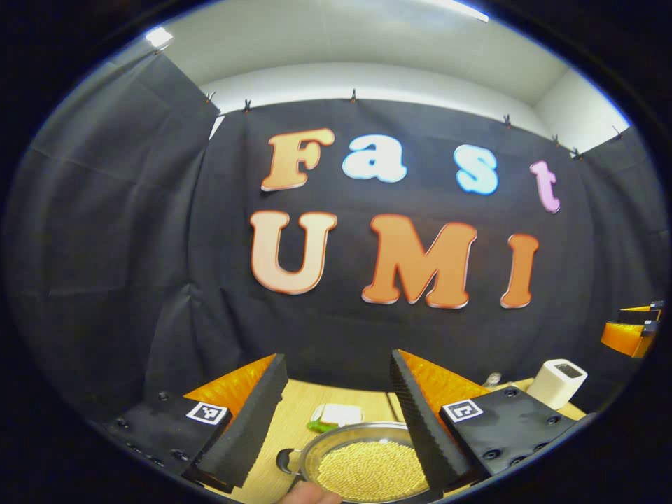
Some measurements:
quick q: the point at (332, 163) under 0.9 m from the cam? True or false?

True.

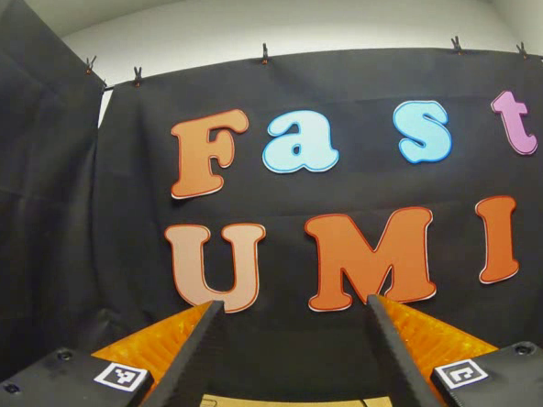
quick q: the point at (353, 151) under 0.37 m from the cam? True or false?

False.

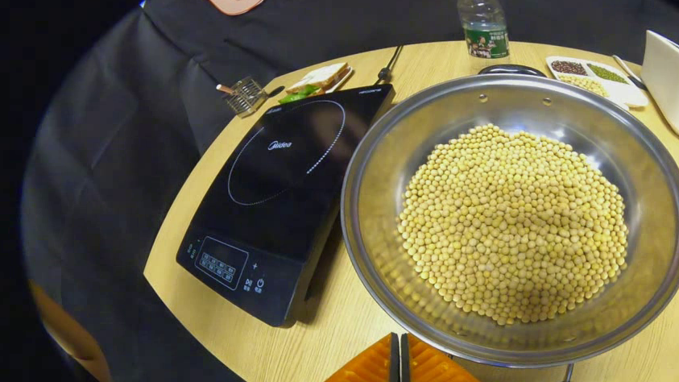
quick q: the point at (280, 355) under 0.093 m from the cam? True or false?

False.

